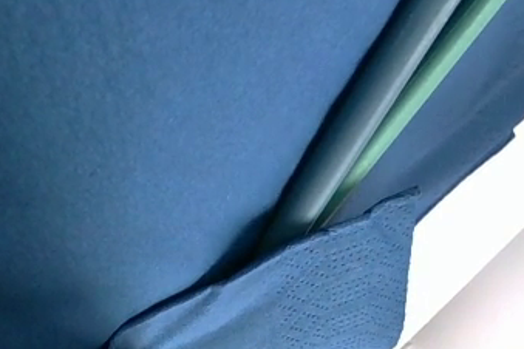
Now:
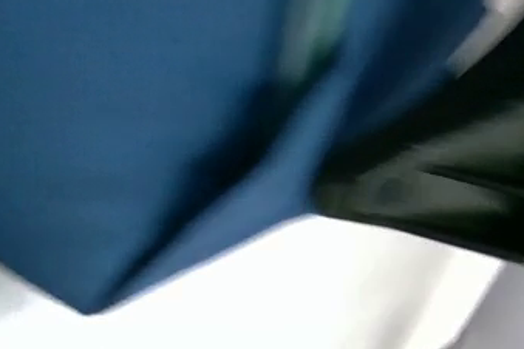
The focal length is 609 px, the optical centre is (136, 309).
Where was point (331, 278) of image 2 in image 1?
hidden
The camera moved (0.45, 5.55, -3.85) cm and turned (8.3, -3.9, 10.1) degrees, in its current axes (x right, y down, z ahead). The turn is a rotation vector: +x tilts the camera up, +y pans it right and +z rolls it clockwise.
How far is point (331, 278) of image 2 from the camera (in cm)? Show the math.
In image 1: hidden, so can't triangulate
Depth ≈ 30.4 cm
